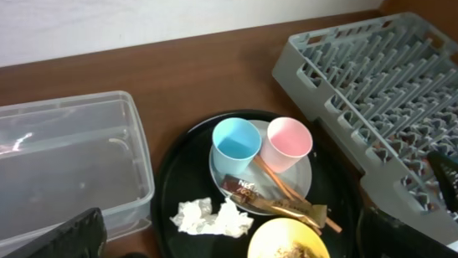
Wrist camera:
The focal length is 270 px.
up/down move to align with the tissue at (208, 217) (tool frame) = 224mm down
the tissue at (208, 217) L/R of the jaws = Left
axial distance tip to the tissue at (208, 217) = 228mm
